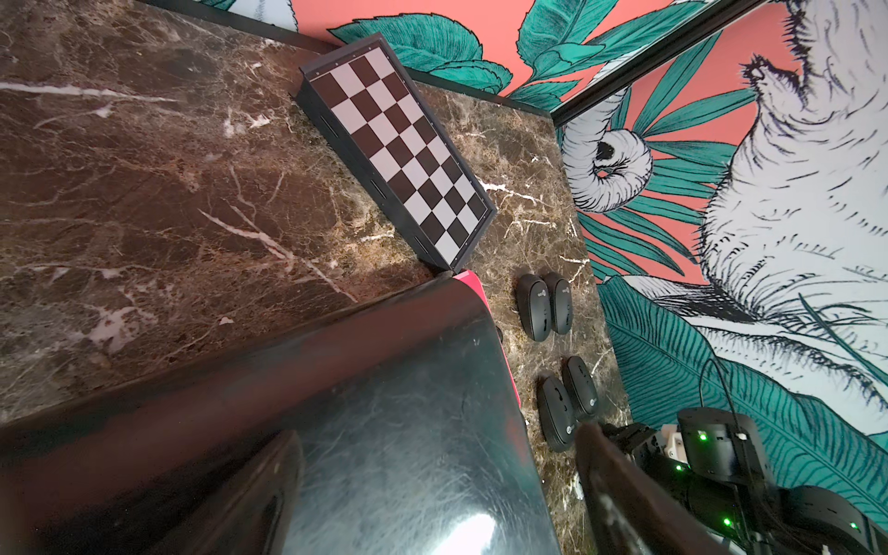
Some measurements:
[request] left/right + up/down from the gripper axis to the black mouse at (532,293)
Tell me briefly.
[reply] Go 14.0cm to the right and 14.6cm down.
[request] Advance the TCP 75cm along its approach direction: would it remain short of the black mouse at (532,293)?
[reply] no
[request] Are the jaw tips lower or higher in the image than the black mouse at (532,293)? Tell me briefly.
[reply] In the image, the jaw tips appear lower than the black mouse at (532,293).
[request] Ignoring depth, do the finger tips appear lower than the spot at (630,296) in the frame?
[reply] Yes.
